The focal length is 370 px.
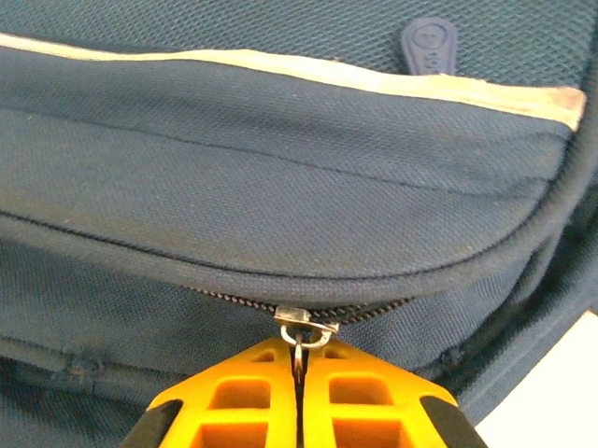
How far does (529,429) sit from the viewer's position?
0.523 feet

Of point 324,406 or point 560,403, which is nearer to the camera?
point 324,406

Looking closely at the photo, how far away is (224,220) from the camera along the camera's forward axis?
7.5 centimetres

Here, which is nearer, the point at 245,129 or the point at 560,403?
the point at 245,129

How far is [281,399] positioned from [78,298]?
2.94 inches

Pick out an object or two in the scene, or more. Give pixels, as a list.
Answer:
- zipper ring (299, 346)

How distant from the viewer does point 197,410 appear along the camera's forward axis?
0.061 meters

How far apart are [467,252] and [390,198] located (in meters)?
0.019

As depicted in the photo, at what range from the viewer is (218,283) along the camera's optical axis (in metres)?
0.072

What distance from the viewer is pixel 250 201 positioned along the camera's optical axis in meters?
0.077

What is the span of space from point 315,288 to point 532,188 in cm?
5.0

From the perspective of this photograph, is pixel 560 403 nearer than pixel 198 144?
No

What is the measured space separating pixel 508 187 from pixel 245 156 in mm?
56

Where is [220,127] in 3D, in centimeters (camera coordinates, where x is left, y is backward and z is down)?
(1.7, -8.0, -2.1)

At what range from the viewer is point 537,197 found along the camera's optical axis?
0.076 metres

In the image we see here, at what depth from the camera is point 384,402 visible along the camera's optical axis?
67mm

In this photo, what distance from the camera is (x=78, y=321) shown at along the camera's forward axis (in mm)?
108

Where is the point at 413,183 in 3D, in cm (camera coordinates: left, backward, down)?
(-2.5, -7.8, -0.9)
